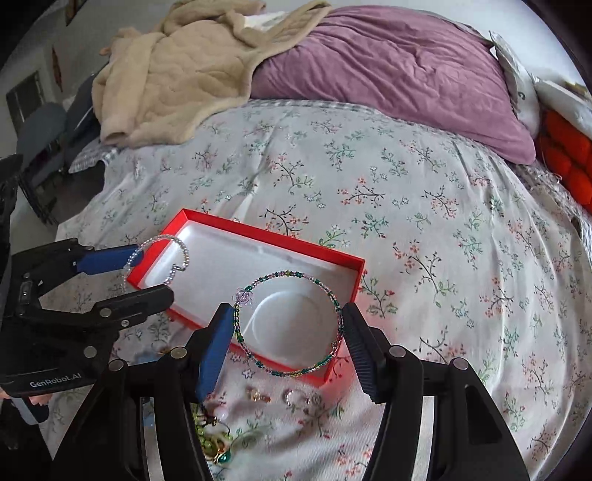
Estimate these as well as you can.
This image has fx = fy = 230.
The camera is separated from the spot at pixel (204, 420) by 15.1cm.
The range from the camera to the spot at pixel (207, 70) is 45.5cm.
The depth of the spot at pixel (213, 365) is 7.8cm.
Between the spot at pixel (269, 69) and the spot at pixel (166, 207), the one closer to the camera is the spot at pixel (166, 207).
The camera is separated from the spot at pixel (384, 268) by 23.8cm.
By my estimate, the spot at pixel (390, 309) is 20.8cm from the camera.
